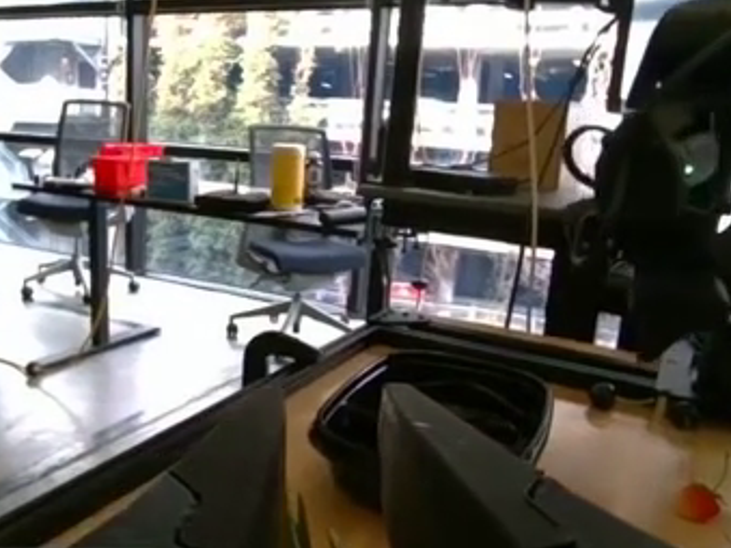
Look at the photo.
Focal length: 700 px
For the surface at (376, 29) and the black oval tupperware at (440, 413), whose distance to the camera is larger? Reply in plain English.
=> Comparing how far the surface at (376, 29) and the black oval tupperware at (440, 413) are from the camera, the farther is the surface at (376, 29).
Quick one: depth of the surface at (727, 417), in m? Reply in plain English.
=> The surface at (727, 417) lies at roughly 0.71 m from the camera.
Would you say the surface at (449, 98) or the surface at (18, 160) is farther from the camera? Reply in plain English.
=> Of the surface at (449, 98) and the surface at (18, 160), the one with the larger depth is the surface at (18, 160).
farther from camera: the surface at (274, 197) or the surface at (208, 177)? Reply in plain English.
=> As for the surface at (274, 197) and the surface at (208, 177), the farther away is the surface at (208, 177).
I need the actual distance from the surface at (208, 177) to the black oval tupperware at (440, 413), not the on-screen one. [m] Reply in plain English.
=> The straight-line distance between the surface at (208, 177) and the black oval tupperware at (440, 413) is 2.72 m.
Looking at this photo, what's the depth of the surface at (78, 432), in m? Reply in plain English.
=> Seen from the camera, the surface at (78, 432) lies at a depth of 2.15 m.
Can you estimate how far the surface at (274, 197) is from the surface at (449, 98), in m? Reply in plain English.
=> distance from the surface at (449, 98) to the surface at (274, 197) is roughly 1.19 m
